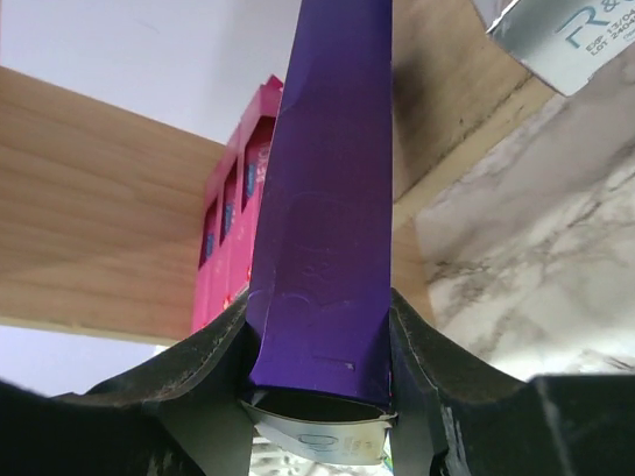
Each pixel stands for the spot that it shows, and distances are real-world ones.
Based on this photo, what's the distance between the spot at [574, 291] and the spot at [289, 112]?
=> 29.0 centimetres
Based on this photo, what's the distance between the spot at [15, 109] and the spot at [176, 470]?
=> 36.7 centimetres
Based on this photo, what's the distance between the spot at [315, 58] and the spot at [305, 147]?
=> 4.6 centimetres
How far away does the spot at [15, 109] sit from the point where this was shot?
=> 34.4 centimetres
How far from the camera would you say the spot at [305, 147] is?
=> 14.9 centimetres
